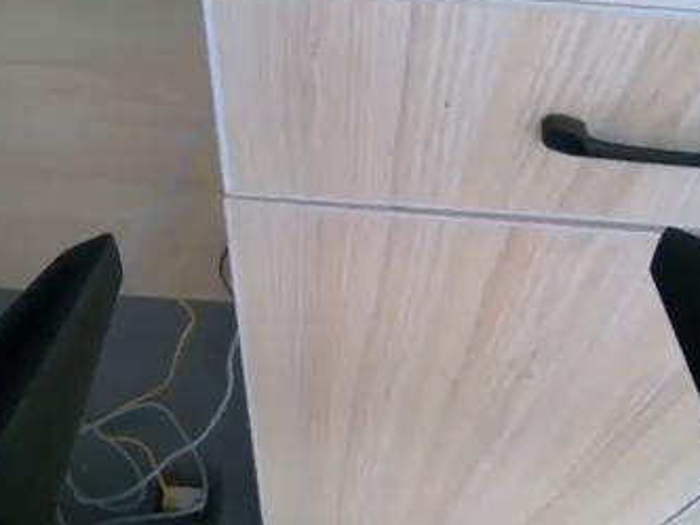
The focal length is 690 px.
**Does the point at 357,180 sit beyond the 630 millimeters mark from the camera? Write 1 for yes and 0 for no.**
0

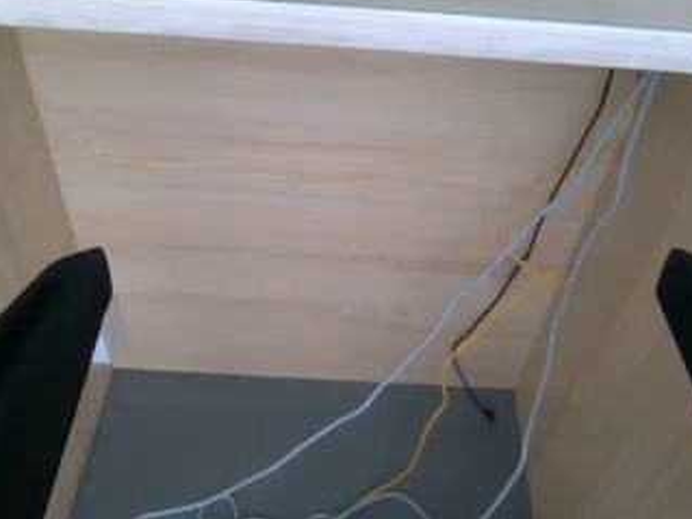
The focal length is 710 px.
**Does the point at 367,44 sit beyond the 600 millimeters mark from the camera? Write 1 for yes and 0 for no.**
0

